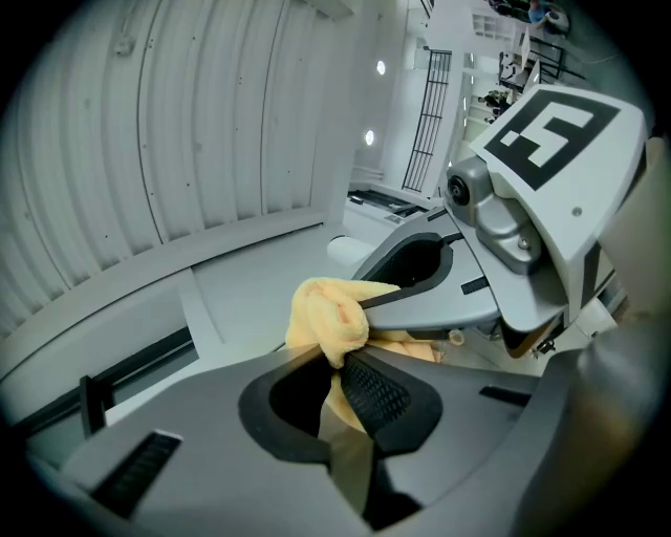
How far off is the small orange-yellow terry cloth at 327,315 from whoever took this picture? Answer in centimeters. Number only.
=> 10.1
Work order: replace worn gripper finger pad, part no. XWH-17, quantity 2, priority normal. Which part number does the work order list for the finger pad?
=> The work order lists part number XWH-17.
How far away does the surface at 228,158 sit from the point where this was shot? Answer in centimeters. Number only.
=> 77.3
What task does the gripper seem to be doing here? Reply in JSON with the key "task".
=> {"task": "gripping or handling a piece of soft fabric"}
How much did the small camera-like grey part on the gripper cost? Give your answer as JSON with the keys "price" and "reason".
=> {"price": null, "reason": "The photo can't show what it cost, so I can't tell."}
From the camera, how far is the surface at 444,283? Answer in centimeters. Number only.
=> 7.9
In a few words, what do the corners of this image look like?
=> Dark, with a round fisheye vignette
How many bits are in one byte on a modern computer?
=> Eight bits
